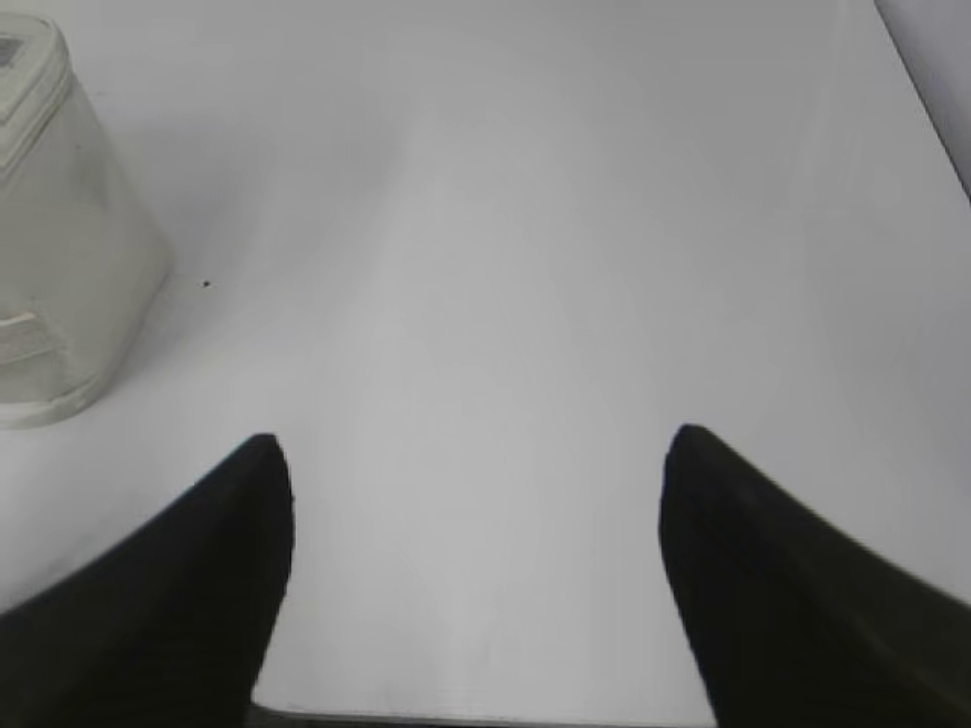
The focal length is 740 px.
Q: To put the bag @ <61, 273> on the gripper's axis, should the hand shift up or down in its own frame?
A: down
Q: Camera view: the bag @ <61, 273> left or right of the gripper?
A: left
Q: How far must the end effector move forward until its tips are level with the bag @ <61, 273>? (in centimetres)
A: 21.9
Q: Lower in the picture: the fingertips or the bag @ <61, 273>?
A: the fingertips
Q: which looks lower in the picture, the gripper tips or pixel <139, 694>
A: pixel <139, 694>
